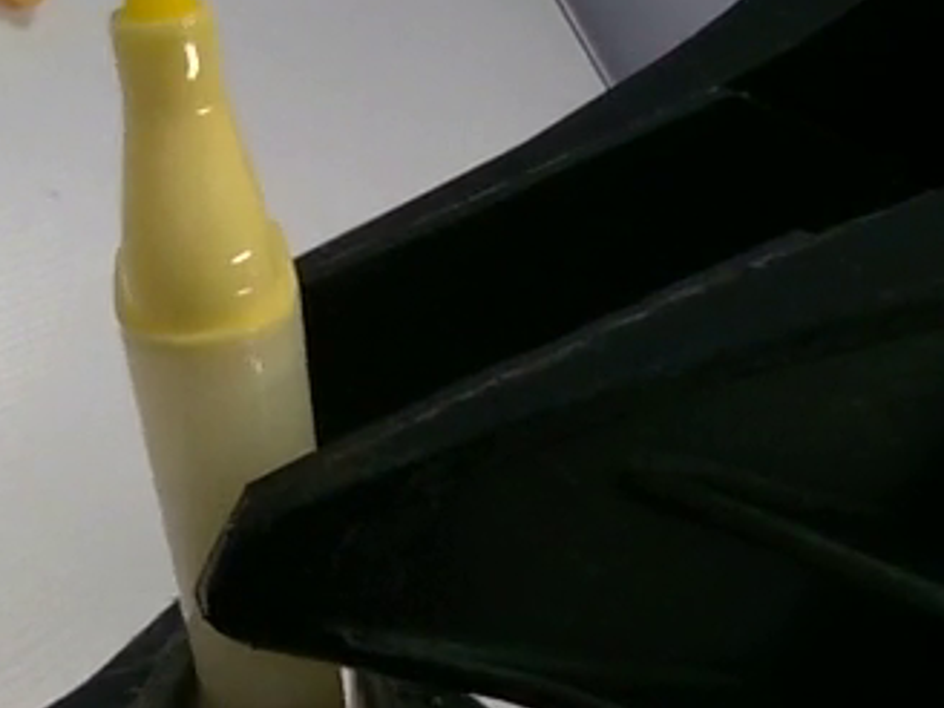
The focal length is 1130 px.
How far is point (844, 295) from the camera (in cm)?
8.5
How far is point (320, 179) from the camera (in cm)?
51.7
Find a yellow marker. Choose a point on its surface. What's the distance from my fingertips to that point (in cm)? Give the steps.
Where the fingertips would meet: at (274, 616), depth ≈ 14.9 cm
Yellow marker: at (205, 289), depth ≈ 8.5 cm
Ahead = object depth − fingertip depth = 8.5 − 14.9 = -6.4 cm
Right of the fingertips ≈ -0.3 cm
Down from the fingertips ≈ -3.2 cm
Straight-line distance = √(ahead² + right² + down²) = √((-6.4)² + (-0.3)² + (-3.2)²) = 7.2 cm
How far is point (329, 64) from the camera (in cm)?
55.0
